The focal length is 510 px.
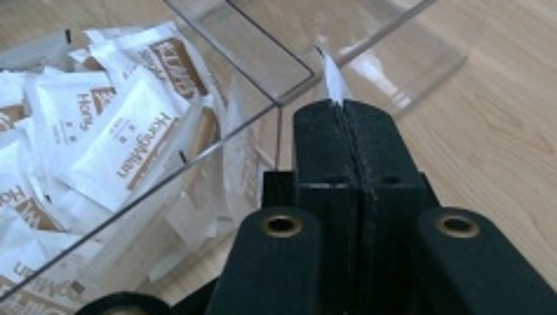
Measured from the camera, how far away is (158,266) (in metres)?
0.245

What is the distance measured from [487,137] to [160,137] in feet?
0.673

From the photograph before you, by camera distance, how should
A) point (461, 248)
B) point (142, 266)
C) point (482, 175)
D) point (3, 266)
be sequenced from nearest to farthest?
point (461, 248), point (3, 266), point (142, 266), point (482, 175)

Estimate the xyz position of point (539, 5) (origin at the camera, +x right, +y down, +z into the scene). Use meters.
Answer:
(0.208, -0.120, 0.389)

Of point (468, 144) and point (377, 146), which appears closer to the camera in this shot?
point (377, 146)

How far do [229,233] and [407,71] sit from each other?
0.437ft

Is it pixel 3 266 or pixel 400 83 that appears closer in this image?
pixel 3 266

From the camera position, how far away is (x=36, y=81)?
24.8 centimetres

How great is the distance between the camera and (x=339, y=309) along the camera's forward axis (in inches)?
3.32

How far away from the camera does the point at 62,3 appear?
0.927 feet

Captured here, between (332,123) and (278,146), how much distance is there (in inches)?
4.35

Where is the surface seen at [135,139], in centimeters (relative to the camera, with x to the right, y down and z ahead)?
(-6.8, -0.9, 24.5)

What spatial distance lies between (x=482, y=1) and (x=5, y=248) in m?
0.275

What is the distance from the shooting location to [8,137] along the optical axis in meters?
0.217

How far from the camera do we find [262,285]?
62mm

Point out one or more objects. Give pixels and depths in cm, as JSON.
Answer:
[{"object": "divider", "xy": [219, 5], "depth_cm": 22.7}]

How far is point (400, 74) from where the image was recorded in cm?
27.6

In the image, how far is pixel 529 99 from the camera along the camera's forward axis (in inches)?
13.43
